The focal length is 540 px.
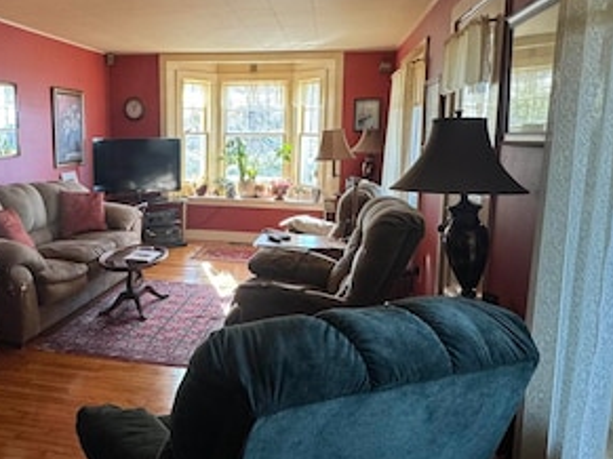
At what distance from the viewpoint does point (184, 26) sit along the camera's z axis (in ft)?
15.8

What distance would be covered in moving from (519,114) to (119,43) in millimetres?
4690

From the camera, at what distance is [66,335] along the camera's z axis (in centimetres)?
357

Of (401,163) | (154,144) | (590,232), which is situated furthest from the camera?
(154,144)

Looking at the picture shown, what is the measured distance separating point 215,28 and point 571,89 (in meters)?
3.96

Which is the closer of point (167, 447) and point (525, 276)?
point (167, 447)

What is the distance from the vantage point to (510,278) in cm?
234

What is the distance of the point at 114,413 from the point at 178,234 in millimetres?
5097

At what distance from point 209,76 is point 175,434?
650cm

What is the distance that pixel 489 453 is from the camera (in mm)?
1476

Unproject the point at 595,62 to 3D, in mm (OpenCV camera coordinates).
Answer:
(719, -437, 1569)

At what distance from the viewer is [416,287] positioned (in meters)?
4.42

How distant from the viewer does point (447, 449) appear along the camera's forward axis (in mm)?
1342

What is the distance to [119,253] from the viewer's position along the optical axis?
4033 millimetres

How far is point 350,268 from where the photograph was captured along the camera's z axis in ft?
10.2

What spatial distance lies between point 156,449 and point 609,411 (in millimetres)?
1165

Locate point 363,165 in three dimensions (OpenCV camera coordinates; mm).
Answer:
(579, -758, 6601)

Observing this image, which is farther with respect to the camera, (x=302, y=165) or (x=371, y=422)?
(x=302, y=165)

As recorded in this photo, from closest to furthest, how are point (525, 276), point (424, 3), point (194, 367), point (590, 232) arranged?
1. point (194, 367)
2. point (590, 232)
3. point (525, 276)
4. point (424, 3)

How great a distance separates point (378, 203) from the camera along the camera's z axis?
3.45 m

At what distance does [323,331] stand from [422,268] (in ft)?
10.9

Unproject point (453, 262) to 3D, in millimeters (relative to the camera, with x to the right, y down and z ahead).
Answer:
(514, 119, 2173)

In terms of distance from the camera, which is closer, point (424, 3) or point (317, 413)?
point (317, 413)
